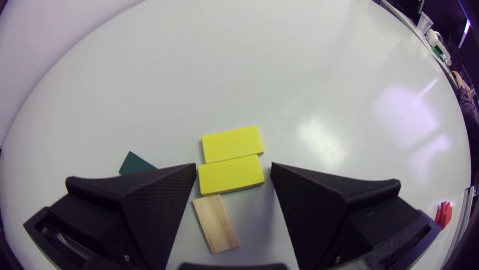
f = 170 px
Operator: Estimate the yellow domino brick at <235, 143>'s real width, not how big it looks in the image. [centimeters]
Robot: 2.0 centimeters
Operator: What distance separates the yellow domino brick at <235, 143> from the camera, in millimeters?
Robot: 119 millimeters
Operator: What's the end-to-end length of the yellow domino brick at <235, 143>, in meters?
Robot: 0.041 meters
